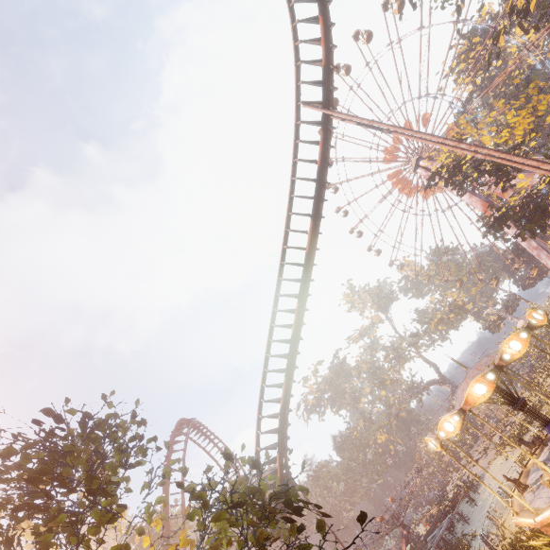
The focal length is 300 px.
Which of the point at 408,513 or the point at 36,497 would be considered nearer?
the point at 36,497

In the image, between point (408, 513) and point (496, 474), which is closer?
point (496, 474)

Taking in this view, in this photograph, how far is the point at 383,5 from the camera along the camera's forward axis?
41629 millimetres

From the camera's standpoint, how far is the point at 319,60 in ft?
47.5

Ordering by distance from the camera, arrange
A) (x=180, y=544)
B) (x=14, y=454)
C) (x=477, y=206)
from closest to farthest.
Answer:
(x=14, y=454)
(x=180, y=544)
(x=477, y=206)

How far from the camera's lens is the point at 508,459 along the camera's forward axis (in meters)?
24.2

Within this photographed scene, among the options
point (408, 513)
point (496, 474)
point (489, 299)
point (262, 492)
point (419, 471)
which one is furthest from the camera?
point (489, 299)

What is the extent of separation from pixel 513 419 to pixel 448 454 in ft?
96.7

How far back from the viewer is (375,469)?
2935 inches

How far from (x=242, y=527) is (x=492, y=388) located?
430 inches

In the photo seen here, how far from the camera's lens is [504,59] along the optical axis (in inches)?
2297

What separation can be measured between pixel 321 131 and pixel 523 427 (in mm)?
28461

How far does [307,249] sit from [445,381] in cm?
5701

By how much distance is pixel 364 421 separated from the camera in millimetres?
56598

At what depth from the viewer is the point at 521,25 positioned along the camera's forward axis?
80.5 feet

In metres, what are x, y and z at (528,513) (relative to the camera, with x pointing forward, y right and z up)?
(11.34, 9.45, -8.91)

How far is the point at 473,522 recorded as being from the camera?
2146 centimetres

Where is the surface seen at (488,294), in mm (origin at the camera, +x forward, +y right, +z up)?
(75496, 52360, -4844)

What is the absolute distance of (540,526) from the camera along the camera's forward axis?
10.3m

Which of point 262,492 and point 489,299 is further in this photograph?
point 489,299

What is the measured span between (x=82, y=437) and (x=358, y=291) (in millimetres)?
74498

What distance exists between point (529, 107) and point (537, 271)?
27.7 m

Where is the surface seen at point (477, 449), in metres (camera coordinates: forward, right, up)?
(39.35, 26.20, -22.60)
